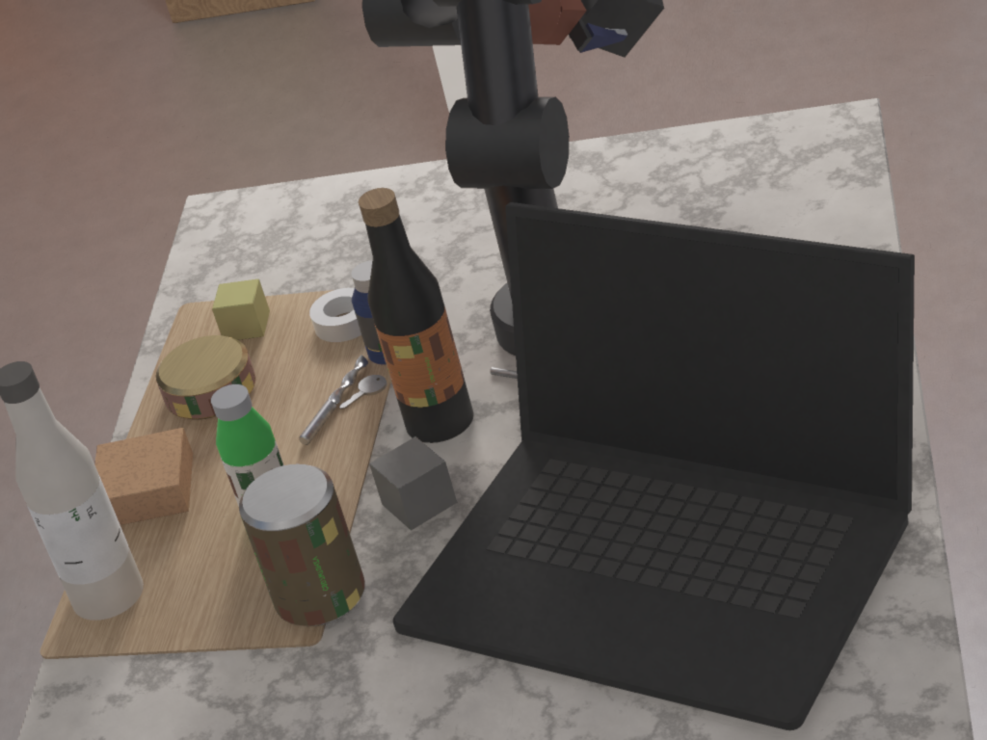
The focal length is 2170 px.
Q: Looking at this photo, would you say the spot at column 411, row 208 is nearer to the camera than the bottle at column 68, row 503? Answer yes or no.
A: no
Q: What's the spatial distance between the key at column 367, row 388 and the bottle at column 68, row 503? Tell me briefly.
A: My estimate is 33 cm.
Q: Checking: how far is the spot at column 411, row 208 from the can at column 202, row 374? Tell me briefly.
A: 32 cm or so.
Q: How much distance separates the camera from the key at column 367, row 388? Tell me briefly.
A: I'd say 191 cm.
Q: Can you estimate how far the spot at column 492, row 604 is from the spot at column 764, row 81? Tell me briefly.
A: Close to 245 cm.
